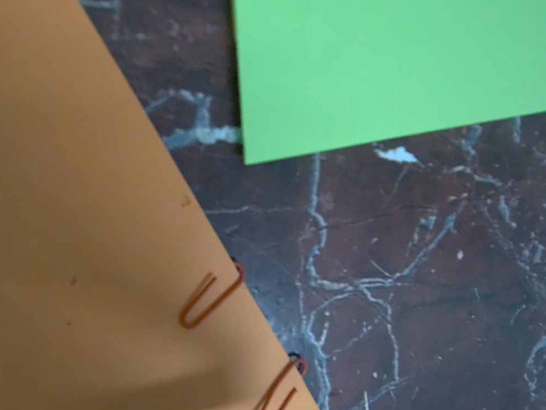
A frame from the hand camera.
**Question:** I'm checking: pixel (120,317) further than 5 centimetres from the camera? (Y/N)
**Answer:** Y

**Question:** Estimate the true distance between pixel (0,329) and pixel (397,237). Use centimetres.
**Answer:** 11.7 centimetres

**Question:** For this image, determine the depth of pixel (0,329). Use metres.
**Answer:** 0.068 metres

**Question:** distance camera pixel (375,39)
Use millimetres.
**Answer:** 113 millimetres

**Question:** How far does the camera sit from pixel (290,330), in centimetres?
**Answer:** 11.4 centimetres

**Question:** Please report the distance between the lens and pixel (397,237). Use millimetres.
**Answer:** 132 millimetres

